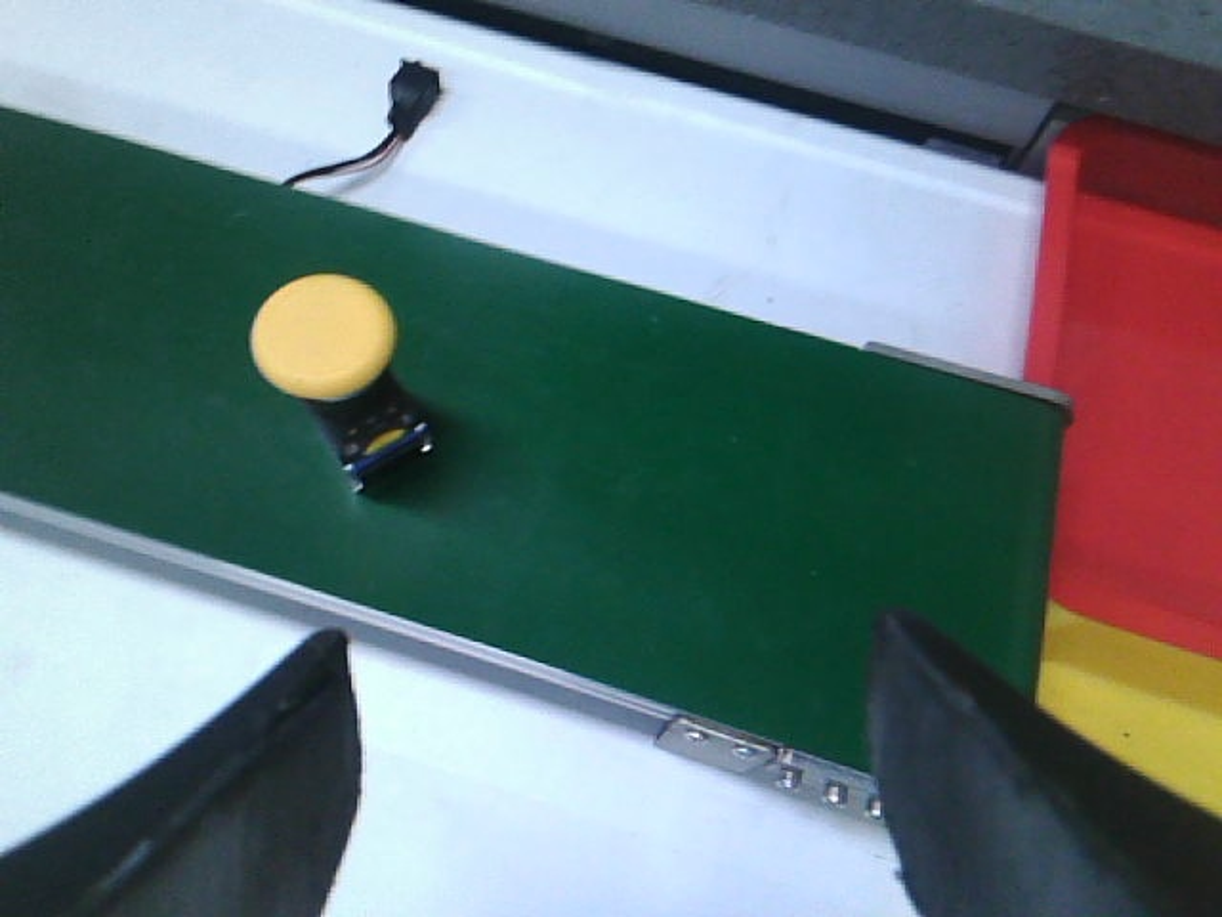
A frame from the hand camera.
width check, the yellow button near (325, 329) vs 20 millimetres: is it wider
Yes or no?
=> yes
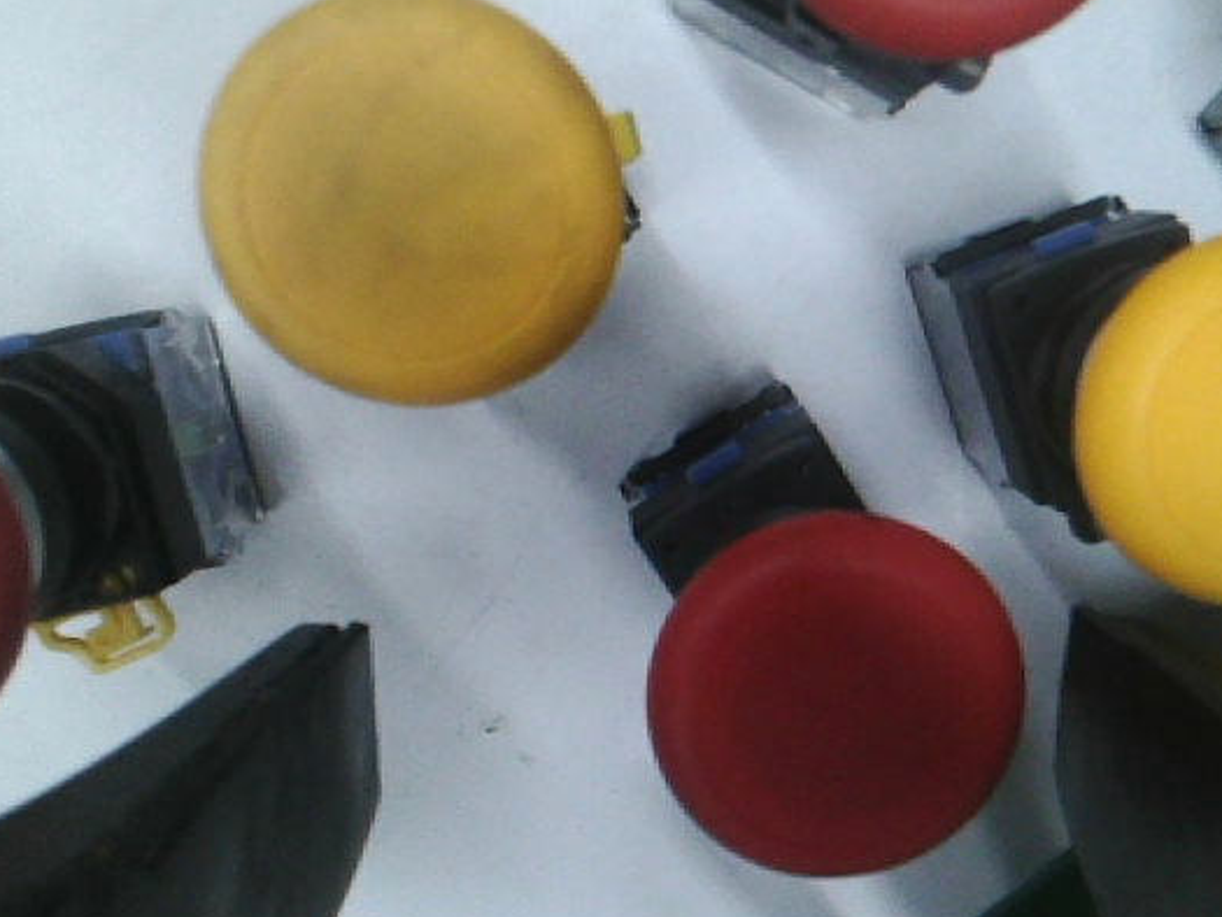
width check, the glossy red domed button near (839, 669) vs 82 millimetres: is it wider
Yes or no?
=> no
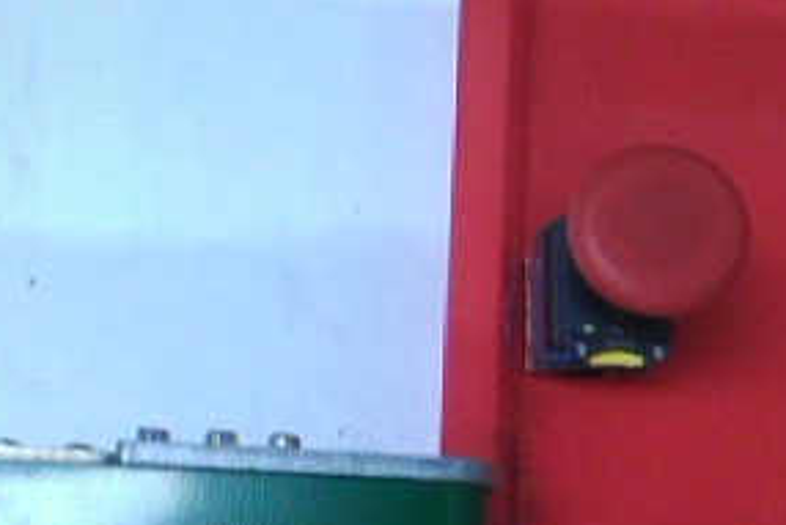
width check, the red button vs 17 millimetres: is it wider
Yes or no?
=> yes
